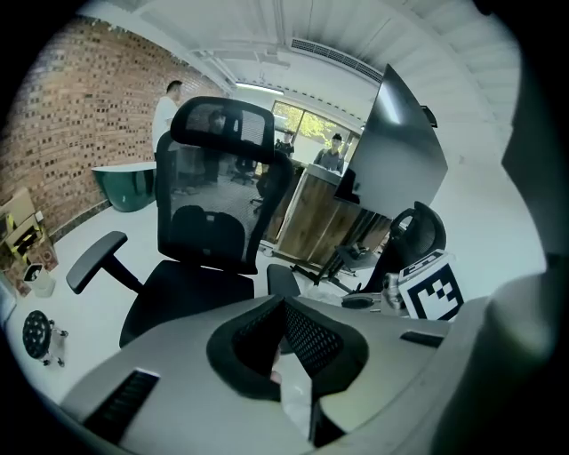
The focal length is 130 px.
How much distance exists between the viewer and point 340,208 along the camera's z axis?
1.246 meters

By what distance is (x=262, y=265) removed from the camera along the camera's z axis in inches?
59.64

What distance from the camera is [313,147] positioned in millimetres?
3072

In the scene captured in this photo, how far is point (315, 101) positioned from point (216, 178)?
3.647m

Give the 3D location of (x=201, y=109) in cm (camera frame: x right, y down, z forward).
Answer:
(-27.1, -37.0, 31.1)

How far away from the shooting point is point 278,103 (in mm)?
2673

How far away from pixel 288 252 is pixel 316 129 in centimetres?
311.5

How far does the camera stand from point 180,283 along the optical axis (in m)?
0.481

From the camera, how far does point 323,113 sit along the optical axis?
2672 mm

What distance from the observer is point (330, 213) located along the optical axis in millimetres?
1283

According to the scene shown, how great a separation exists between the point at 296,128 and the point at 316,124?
49.7cm

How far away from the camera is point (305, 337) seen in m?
0.070

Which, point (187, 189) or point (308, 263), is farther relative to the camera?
point (308, 263)

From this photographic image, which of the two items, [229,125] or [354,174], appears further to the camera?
[354,174]

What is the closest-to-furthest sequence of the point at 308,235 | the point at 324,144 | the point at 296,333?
the point at 296,333, the point at 308,235, the point at 324,144

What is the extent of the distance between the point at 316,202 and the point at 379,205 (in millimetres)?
596

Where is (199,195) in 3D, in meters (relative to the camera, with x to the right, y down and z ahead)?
(-0.311, -0.102, 0.434)
